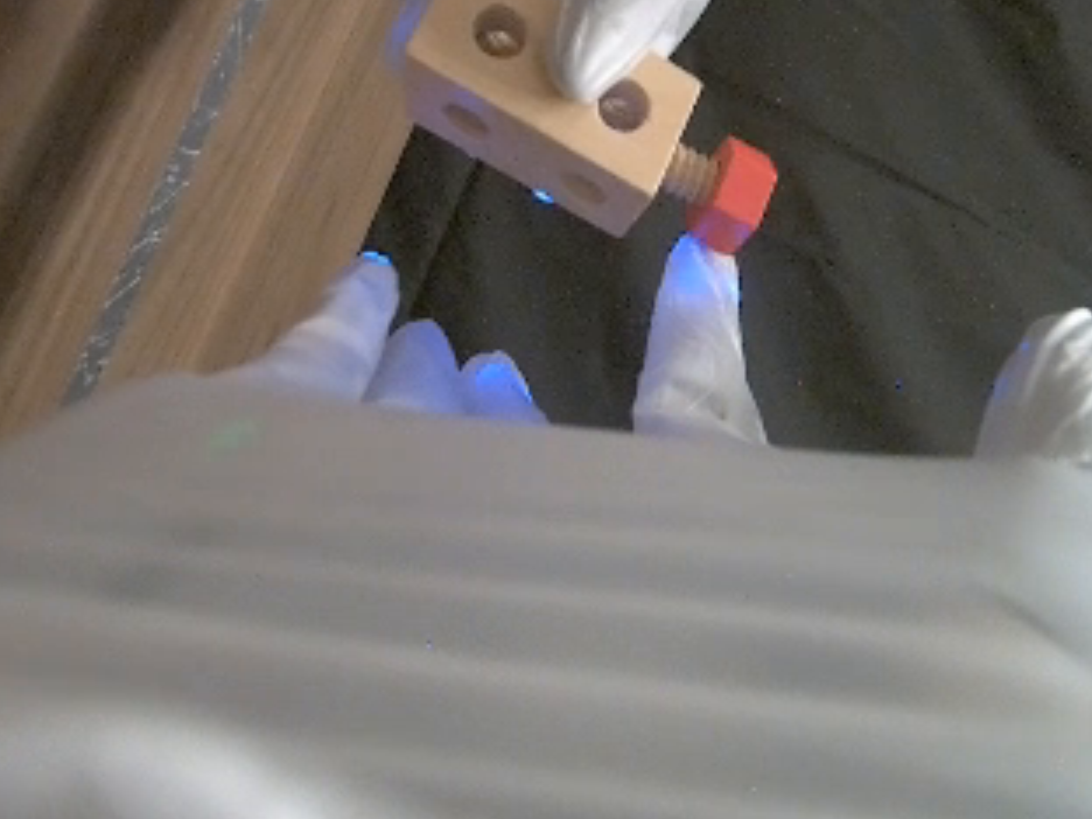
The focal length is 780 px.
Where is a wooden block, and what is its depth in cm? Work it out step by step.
Pixel: (488, 103)
Edges: (412, 14), (665, 163)
Size in pixels = √((665 - 412)² + (163 - 14)²) = 294 px
Real size ≈ 5.9 cm
Distance = focal length × real size / size in pixels = 780 × 5.9 / 294 = 15.7 cm
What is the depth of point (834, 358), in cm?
62.0
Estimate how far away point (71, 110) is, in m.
0.247
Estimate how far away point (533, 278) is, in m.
0.592
